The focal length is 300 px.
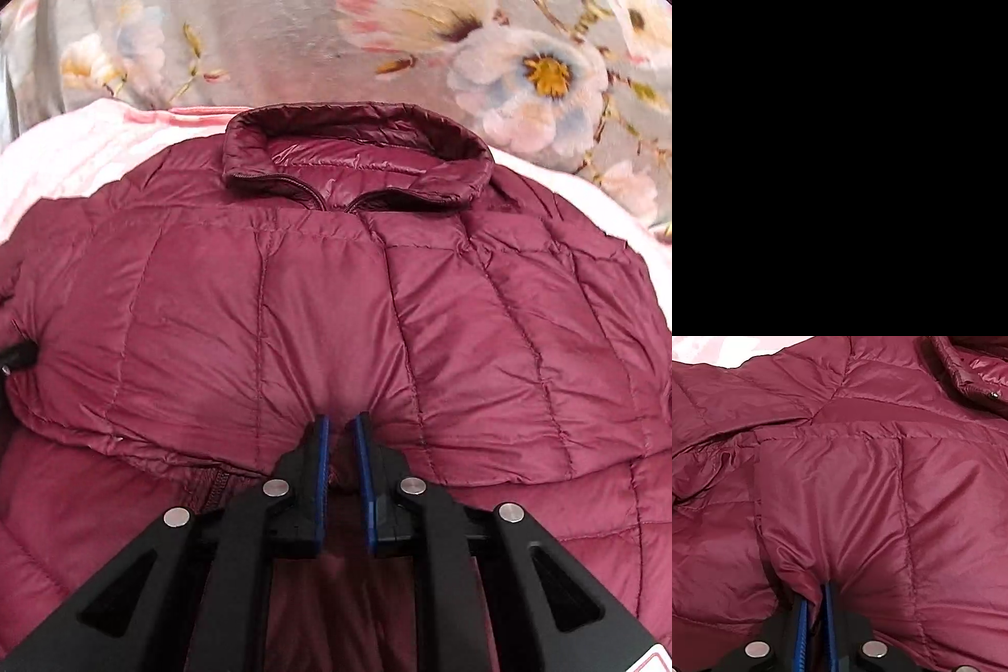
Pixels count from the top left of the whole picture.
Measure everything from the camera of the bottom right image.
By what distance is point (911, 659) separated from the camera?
7.0 centimetres

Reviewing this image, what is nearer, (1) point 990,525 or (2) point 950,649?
(2) point 950,649

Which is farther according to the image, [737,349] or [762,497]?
[737,349]

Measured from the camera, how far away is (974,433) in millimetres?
187

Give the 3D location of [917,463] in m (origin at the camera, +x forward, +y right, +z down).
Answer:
(0.157, 0.041, -0.021)

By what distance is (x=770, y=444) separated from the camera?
0.16m

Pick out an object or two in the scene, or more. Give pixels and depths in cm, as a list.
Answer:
- maroon puffer jacket (964, 513): 13.5 cm

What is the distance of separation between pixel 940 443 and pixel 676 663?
0.17 m

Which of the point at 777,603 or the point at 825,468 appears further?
the point at 825,468

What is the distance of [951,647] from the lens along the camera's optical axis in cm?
9.7

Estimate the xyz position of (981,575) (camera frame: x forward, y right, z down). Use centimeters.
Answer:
(11.5, 6.0, 2.9)

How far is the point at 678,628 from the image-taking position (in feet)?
0.31

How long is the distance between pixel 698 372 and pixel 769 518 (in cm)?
14.9

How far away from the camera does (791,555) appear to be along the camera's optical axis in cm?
11.9

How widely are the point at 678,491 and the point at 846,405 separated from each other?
0.12m

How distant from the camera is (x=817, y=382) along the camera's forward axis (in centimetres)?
20.9

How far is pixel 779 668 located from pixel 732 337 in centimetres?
33.6

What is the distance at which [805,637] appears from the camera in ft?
0.28
